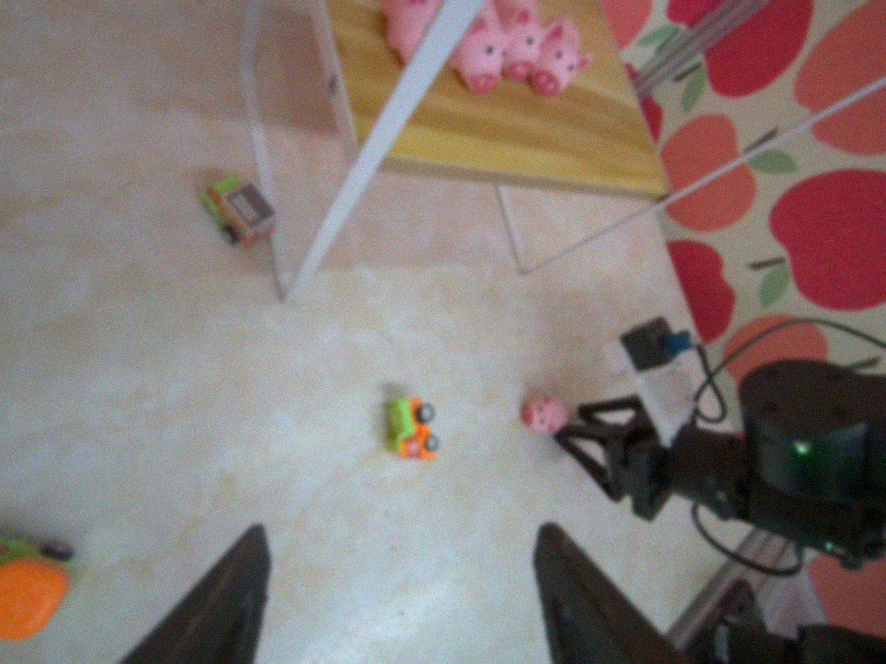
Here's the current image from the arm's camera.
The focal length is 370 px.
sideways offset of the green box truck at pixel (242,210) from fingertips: Left by 10.9 centimetres.
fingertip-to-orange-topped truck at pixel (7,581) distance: 19.2 centimetres.
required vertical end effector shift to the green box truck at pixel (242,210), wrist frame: Up by 4.0 centimetres.
